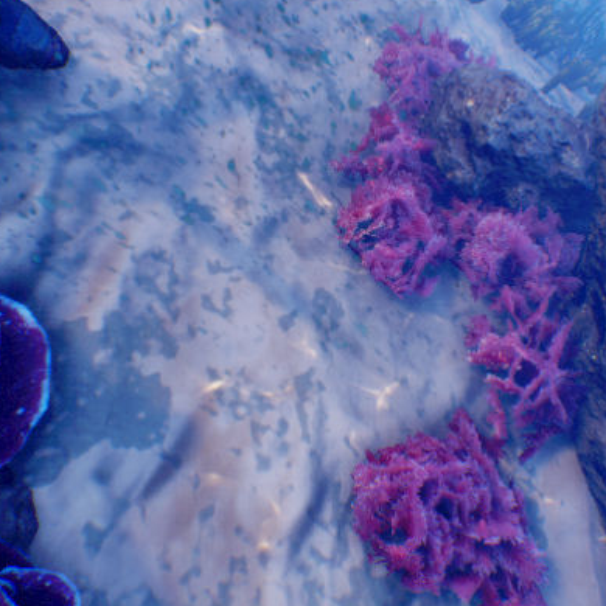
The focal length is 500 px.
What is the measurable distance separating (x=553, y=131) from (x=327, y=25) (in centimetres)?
342

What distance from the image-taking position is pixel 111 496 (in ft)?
12.3

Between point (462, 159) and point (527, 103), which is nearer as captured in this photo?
point (527, 103)

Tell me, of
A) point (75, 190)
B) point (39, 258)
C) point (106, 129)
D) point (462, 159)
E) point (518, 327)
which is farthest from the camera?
point (462, 159)

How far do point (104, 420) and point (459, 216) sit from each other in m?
4.06

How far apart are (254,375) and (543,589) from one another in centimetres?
332

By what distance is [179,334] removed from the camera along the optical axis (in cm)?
439

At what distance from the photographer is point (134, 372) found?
13.5 feet

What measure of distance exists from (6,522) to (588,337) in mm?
5243

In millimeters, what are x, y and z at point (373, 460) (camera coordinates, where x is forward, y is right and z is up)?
(4485, 637, -1334)

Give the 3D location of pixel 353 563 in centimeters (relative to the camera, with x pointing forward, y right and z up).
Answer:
(424, 43, -203)

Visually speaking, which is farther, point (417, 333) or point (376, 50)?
point (376, 50)

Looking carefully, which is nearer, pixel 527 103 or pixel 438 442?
pixel 438 442

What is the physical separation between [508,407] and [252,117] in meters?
4.25

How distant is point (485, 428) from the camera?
512 cm

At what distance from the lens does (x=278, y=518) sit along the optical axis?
420 cm

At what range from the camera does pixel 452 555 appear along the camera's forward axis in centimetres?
429

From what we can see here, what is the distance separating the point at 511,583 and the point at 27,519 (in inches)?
155

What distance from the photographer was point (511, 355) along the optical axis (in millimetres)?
5032

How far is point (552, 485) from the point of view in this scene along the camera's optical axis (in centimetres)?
516

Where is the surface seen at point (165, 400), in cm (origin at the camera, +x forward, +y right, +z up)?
(415, -105, -73)

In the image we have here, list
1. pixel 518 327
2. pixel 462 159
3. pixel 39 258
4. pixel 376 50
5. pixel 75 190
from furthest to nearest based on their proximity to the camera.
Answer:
pixel 376 50 → pixel 462 159 → pixel 518 327 → pixel 75 190 → pixel 39 258

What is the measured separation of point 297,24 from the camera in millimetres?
6301
